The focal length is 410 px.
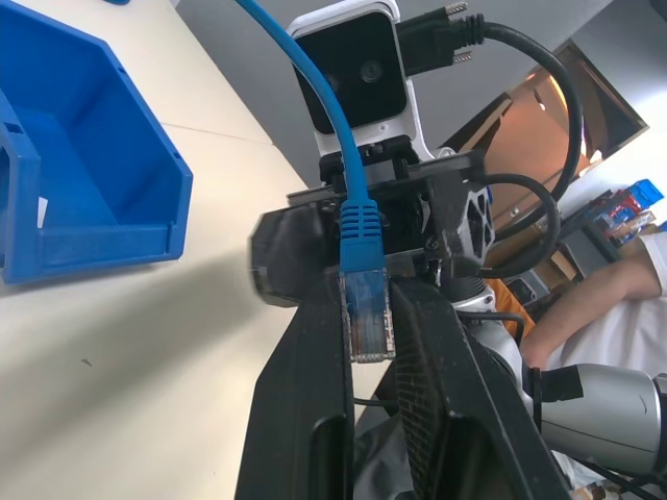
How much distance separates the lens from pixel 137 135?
0.309 m

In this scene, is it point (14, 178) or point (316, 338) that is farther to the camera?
point (14, 178)

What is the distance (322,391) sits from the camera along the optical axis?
0.207 ft

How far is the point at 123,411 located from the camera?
23.4 cm

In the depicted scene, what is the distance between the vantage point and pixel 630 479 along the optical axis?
0.298m

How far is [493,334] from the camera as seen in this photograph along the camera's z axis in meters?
0.286

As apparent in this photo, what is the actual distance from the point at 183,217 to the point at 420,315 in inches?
10.44

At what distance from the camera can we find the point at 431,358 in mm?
66

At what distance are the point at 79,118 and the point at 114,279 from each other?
5.64 inches

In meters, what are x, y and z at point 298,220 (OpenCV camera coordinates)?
(-0.013, -0.011, 0.150)

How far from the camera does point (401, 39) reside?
160 millimetres

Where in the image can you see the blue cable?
(346, 156)

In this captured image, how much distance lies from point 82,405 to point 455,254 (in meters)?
0.214

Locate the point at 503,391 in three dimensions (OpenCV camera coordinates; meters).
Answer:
(0.026, 0.022, 0.063)

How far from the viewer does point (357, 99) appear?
172 mm

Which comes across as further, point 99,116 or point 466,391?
point 99,116

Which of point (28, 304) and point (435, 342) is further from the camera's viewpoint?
point (28, 304)

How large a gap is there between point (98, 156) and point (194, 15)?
1.783 ft
